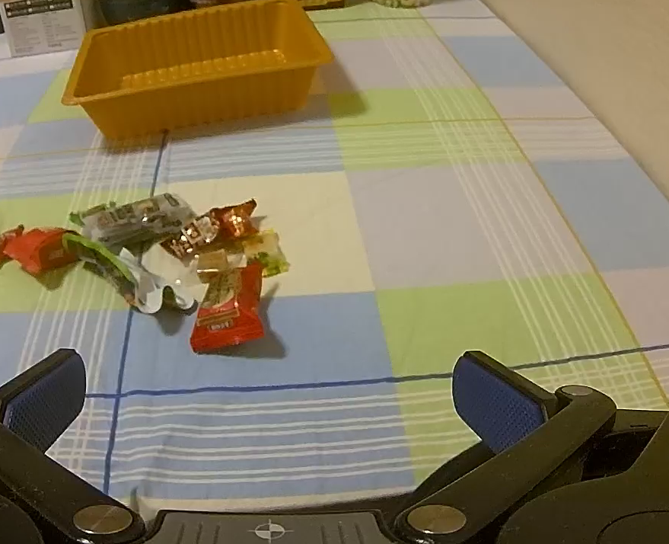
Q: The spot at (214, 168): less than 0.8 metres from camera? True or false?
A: true
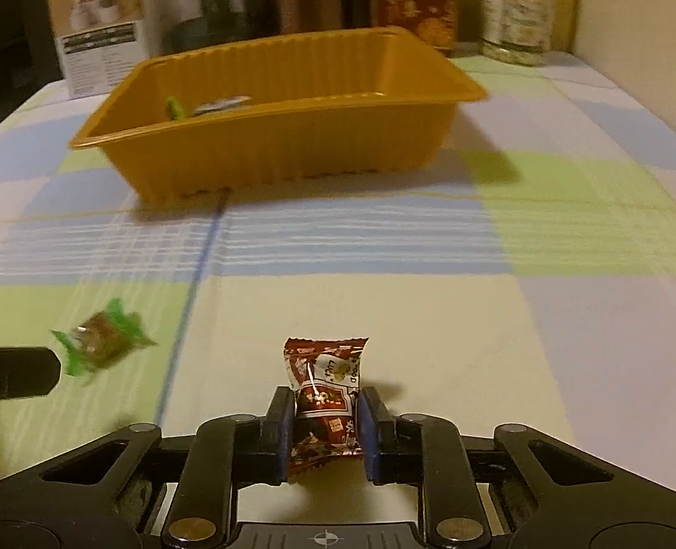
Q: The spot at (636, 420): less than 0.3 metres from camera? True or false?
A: true
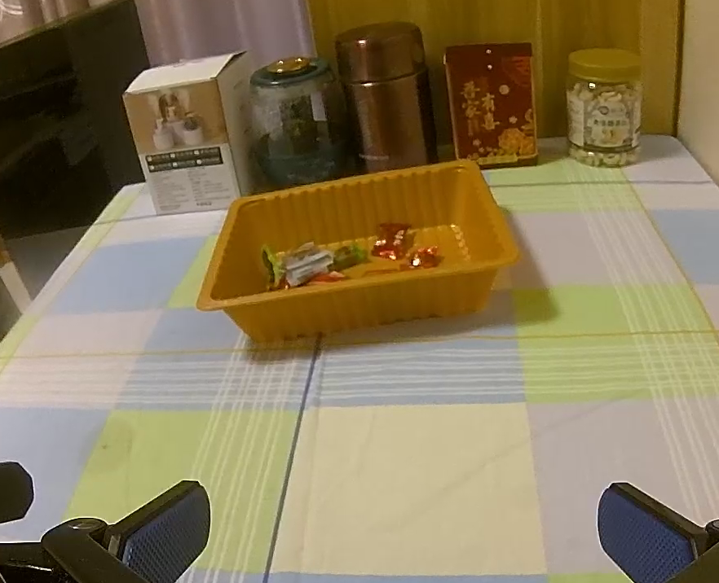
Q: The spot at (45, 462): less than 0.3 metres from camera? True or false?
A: false
